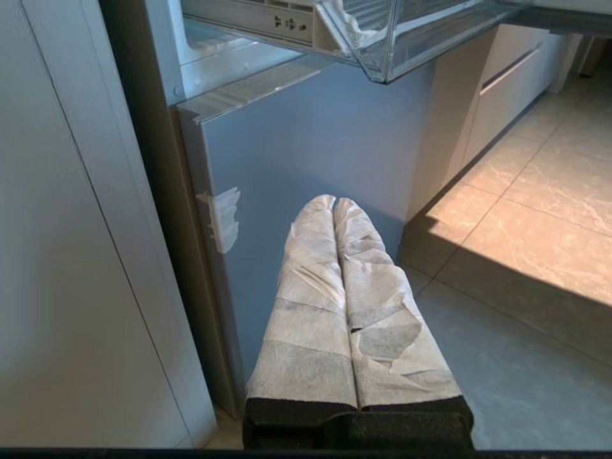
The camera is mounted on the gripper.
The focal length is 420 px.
<question>What distance separates the drawer @ (x=398, y=31) from the camera? No need to be exact.</question>
<answer>Estimated at 37 centimetres.</answer>
<question>I want to know how far the spot at (x=308, y=182) is from the camera. No need to be exact.</question>
<answer>The spot at (x=308, y=182) sits about 67 centimetres away.</answer>
<question>Tell me if the spot at (x=415, y=264) is farther away than the spot at (x=453, y=345). Return a boolean.</question>
<answer>True</answer>
<question>How far into the scene is the spot at (x=544, y=439), counting from the camera? No need to be exact.</question>
<answer>Roughly 96 centimetres from the viewpoint.</answer>
<question>Which one is farther, camera-wise: the spot at (x=54, y=241) or the spot at (x=519, y=236)?</question>
<answer>The spot at (x=519, y=236).</answer>
<question>I'd like the distance from the camera to the spot at (x=164, y=23). No need to be exact.</question>
<answer>Roughly 43 centimetres from the viewpoint.</answer>
<question>Distance between the spot at (x=164, y=23) and the drawer @ (x=398, y=31) please
No need to be exact.</question>
<answer>That's roughly 24 centimetres.</answer>
